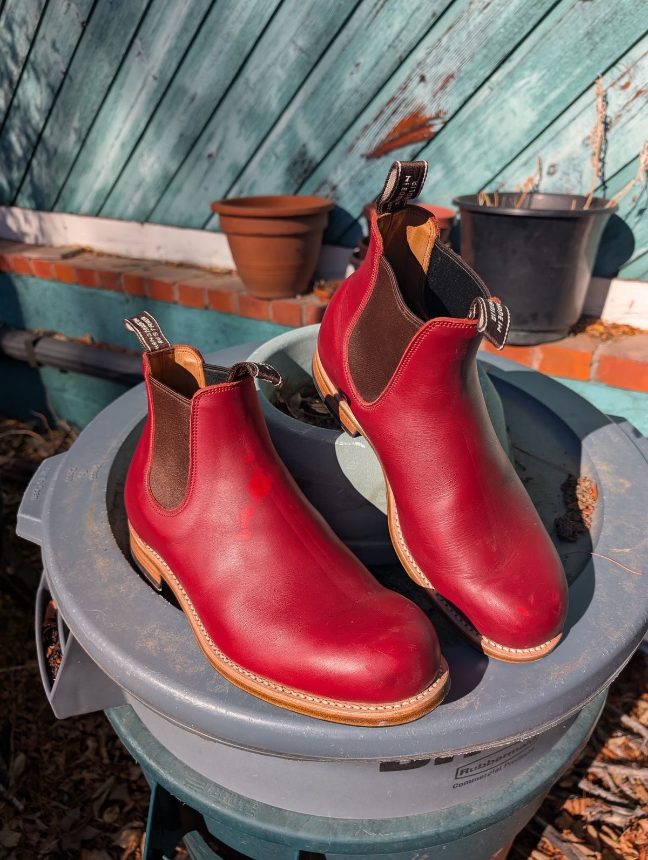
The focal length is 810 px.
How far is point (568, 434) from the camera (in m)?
0.77
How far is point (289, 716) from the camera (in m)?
0.52
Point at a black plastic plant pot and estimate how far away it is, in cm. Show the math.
Position in the image: (535, 257)
Edges: (510, 193), (565, 336)
Size in the image = √((565 - 510)² + (336 - 193)²) = 153 px
Actual size ≈ 18.8 cm
Distance from the camera = focal length × actual size / size in the image = 810 × 18.8 / 153 = 99.5 cm
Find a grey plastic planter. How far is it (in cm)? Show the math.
Position in the image: (337, 454)
Edges: (260, 346), (394, 560)
Size in the image = √((394 - 260)² + (560 - 346)²) = 252 px
Actual size ≈ 20.3 cm
Distance from the camera = focal length × actual size / size in the image = 810 × 20.3 / 252 = 65.2 cm
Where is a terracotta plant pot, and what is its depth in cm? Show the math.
Position in the image: (275, 241)
Edges: (247, 197), (305, 291)
Size in the image = √((305 - 247)² + (291 - 197)²) = 110 px
Actual size ≈ 16.1 cm
Distance from the camera = focal length × actual size / size in the image = 810 × 16.1 / 110 = 118.6 cm
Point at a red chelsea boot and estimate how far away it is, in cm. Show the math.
Position in the image: (440, 430)
Edges: (392, 165), (513, 660)
Size in the image = √((513 - 392)² + (660 - 165)²) = 510 px
Actual size ≈ 35.5 cm
Distance from the camera = focal length × actual size / size in the image = 810 × 35.5 / 510 = 56.4 cm
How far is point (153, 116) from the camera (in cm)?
136.6
